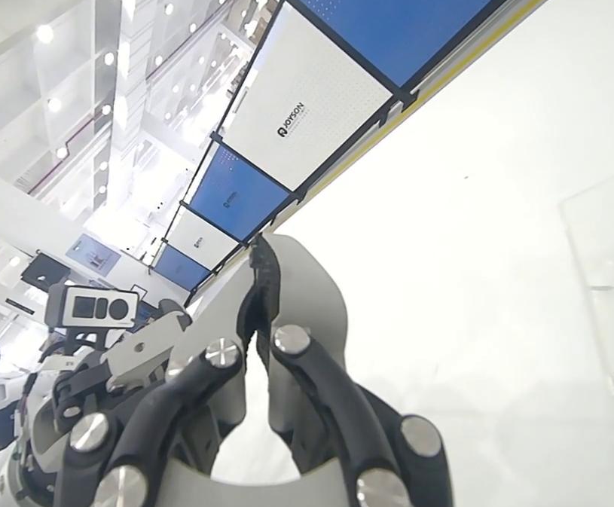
how far is the spot at (401, 321) from the spot at (391, 112) in real life Answer: 231.1 centimetres
how far is the spot at (544, 234) from the spot at (335, 380) in real life Answer: 19.6 centimetres
how far is the spot at (73, 324) from the spot at (581, 288) in real life Answer: 33.8 centimetres
how far away is the spot at (401, 321) from the camera in this shot Answer: 27.5 centimetres
Check if the spot at (581, 288) is closer to camera than the spot at (73, 324). Answer: Yes
is the camera less than 20 centimetres away from the spot at (335, 380) Answer: Yes
